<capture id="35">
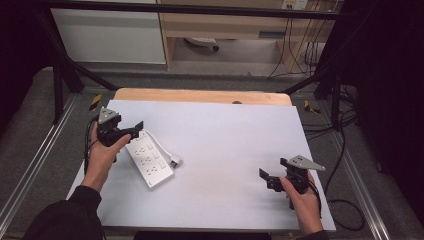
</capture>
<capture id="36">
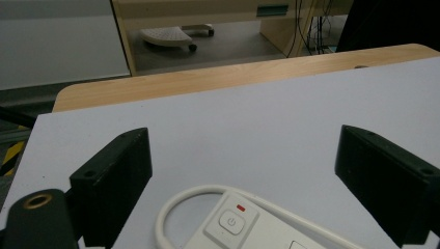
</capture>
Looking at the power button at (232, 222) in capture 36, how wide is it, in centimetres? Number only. 1.7
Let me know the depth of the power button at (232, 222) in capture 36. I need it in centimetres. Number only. 16.8
